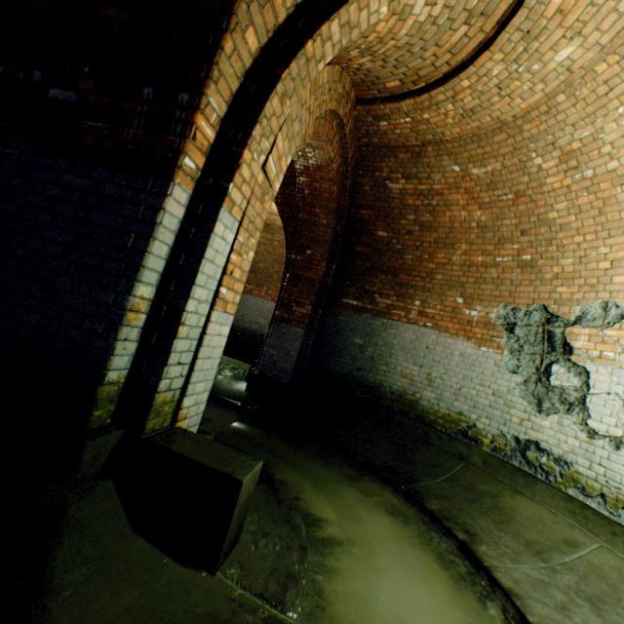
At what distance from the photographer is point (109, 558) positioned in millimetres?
1524

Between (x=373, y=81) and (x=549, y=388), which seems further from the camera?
(x=549, y=388)

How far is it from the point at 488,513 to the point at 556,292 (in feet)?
10.1

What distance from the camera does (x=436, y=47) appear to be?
314cm

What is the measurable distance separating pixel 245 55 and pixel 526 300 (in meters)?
4.83

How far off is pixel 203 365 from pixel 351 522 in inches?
84.6

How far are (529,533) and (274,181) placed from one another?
14.6 ft

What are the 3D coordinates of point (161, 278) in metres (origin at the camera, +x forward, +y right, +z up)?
(2.05, -0.99, 0.22)

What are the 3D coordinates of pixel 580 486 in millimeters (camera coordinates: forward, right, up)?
(3604, 3102, -2010)

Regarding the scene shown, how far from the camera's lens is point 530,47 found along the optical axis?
2869 mm

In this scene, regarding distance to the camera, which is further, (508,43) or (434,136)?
(434,136)

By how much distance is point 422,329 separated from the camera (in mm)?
5887

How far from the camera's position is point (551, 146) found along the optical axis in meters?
3.79

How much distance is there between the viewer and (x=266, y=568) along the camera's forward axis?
197cm

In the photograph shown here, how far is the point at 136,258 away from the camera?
1.90 meters

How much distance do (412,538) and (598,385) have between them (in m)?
2.85

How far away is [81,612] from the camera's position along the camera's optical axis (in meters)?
1.29

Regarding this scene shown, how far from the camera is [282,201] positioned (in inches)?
259

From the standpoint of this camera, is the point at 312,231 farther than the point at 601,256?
Yes

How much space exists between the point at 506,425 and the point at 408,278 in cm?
295

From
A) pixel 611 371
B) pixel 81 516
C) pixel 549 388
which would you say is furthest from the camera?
pixel 549 388

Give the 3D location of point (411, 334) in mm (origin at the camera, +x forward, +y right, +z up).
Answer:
(5965, 1911, -438)

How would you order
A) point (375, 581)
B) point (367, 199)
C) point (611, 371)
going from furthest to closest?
point (367, 199), point (611, 371), point (375, 581)
